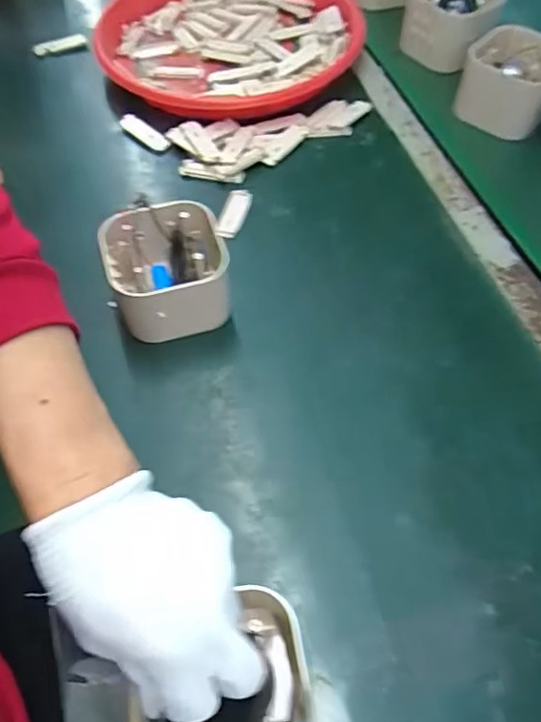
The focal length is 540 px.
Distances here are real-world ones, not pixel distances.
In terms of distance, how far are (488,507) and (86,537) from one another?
0.265 metres

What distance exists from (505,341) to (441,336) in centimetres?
5.1

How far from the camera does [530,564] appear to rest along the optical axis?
1.107ft

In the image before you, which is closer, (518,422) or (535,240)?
(518,422)

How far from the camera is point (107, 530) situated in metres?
0.227

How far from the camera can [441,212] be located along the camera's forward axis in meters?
0.528

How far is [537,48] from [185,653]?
651mm

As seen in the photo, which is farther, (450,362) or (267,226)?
(267,226)

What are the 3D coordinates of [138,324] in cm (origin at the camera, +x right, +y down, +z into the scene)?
(-10.1, -2.6, 42.0)

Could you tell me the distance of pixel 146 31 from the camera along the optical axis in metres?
0.700

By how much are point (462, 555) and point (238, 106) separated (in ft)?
1.572

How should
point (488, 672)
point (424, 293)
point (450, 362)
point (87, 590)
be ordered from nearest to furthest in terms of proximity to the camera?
point (87, 590) → point (488, 672) → point (450, 362) → point (424, 293)

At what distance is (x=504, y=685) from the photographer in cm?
30.0

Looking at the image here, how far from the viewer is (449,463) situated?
1.233ft

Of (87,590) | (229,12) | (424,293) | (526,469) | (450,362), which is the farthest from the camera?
(229,12)

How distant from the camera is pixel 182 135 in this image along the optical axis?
57.8 centimetres

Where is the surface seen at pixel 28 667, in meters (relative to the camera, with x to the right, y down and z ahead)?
(-0.220, 0.277, 0.457)

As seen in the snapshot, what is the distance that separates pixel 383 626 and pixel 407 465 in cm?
10.9

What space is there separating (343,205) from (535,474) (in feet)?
0.991

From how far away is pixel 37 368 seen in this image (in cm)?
24.7

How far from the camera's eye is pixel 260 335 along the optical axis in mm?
457

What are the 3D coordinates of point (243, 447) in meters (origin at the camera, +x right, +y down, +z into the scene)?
(-0.019, 0.064, 0.388)

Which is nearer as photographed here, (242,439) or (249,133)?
(242,439)
